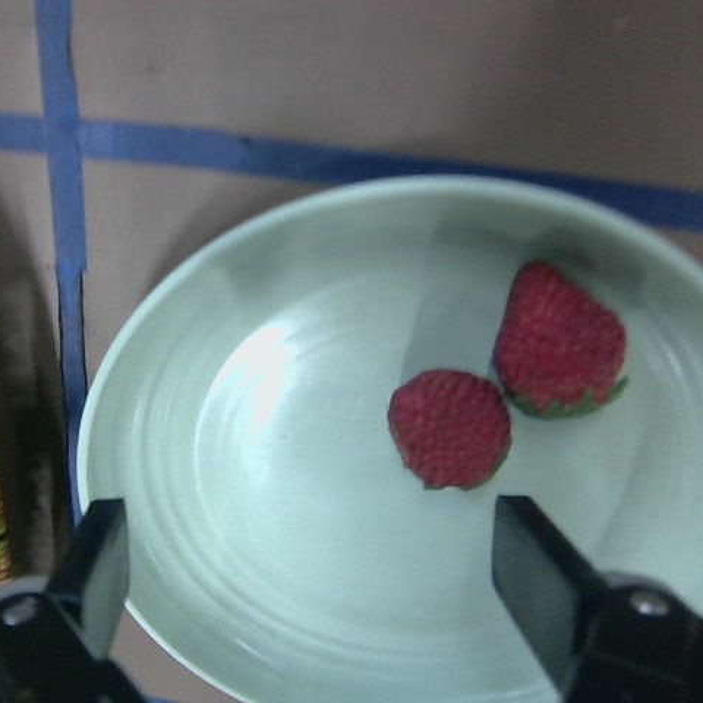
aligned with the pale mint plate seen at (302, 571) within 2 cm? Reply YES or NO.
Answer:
NO.
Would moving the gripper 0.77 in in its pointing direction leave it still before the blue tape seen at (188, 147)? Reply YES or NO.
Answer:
YES.
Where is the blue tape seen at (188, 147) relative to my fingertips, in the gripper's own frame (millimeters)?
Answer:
Left 31 mm; up 86 mm; forward 37 mm.
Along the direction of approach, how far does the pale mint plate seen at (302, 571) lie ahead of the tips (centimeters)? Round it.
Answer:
6 cm.
